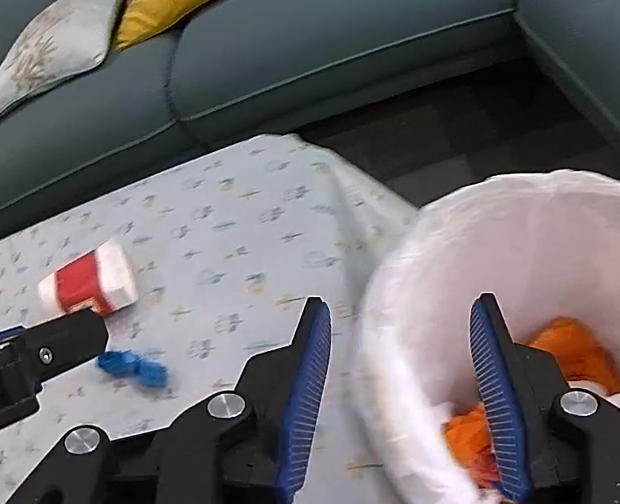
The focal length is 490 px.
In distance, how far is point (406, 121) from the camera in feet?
3.749

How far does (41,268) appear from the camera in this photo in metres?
0.512

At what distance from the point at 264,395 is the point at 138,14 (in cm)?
112.0

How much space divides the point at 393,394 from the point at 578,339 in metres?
0.241

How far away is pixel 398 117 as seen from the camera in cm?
115.9

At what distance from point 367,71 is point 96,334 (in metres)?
0.799

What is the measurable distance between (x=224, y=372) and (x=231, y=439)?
272 mm

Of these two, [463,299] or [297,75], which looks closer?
[463,299]

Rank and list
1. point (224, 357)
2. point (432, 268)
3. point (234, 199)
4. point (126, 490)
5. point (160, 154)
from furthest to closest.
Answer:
point (160, 154), point (234, 199), point (224, 357), point (432, 268), point (126, 490)

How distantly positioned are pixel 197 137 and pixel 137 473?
3.024ft

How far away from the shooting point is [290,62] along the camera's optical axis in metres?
0.839

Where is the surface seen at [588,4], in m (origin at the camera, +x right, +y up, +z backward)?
(0.406, 0.365, -0.577)

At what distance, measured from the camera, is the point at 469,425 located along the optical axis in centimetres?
38.5

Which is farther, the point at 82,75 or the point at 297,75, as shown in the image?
the point at 82,75

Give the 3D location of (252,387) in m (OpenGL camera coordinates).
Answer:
(-0.012, -0.028, -0.098)

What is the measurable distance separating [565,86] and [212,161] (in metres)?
0.561

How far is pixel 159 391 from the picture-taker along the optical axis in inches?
13.90

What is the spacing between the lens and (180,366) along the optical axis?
0.361 metres

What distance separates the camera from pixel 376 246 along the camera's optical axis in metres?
0.448

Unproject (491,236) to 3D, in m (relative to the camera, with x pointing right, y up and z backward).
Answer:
(0.129, 0.010, -0.335)

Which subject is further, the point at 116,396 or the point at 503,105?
the point at 503,105

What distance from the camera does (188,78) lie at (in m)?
0.871

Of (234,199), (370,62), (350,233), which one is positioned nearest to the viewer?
(350,233)
